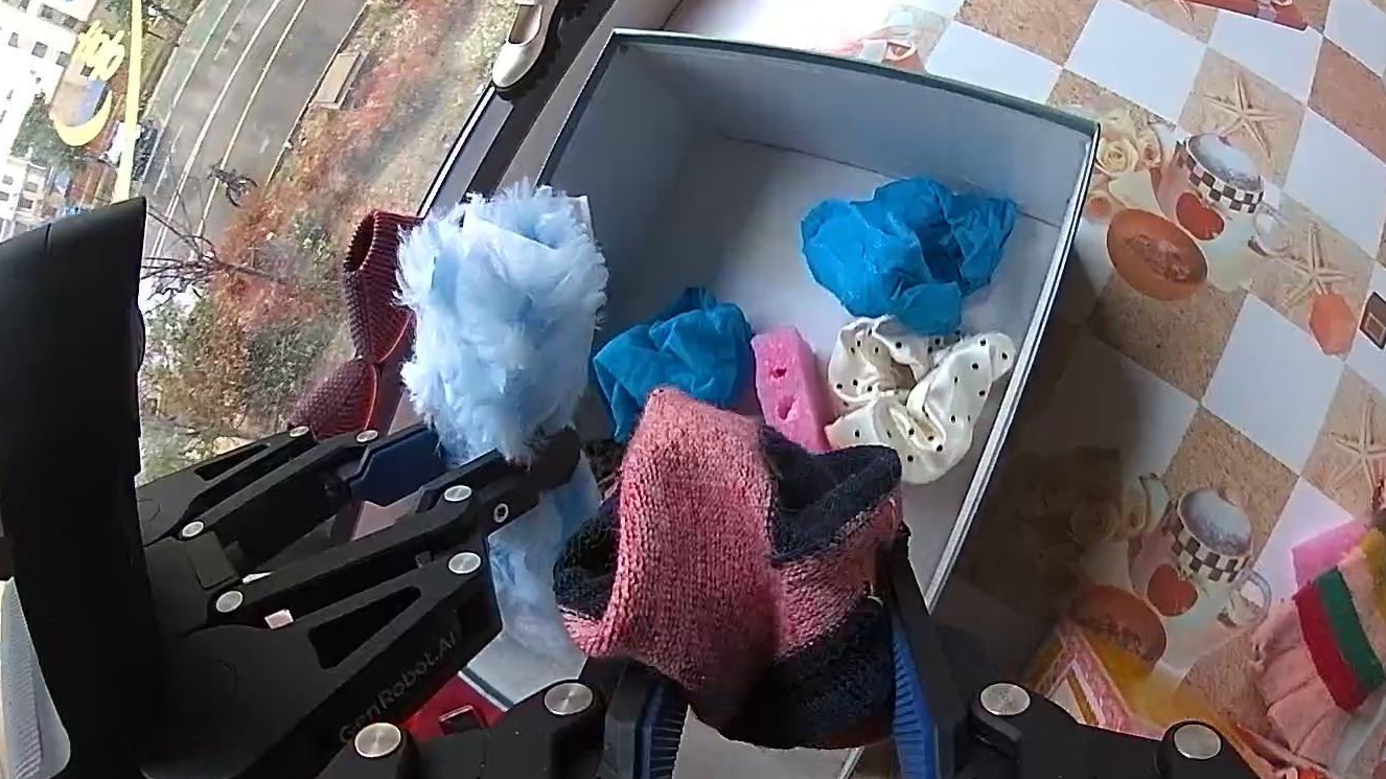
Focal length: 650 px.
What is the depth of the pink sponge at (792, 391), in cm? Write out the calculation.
Actual span: about 2.5 cm
Edges: (759, 401), (820, 384)
Span in the image = sqrt((820 - 759)^2 + (401 - 384)^2) = 63 px
Distance = focal length * actual span / span in the image = 650 * 2.5 / 63 = 25.8 cm
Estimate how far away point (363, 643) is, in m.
0.099
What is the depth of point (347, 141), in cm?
192.5
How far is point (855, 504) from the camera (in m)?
0.110
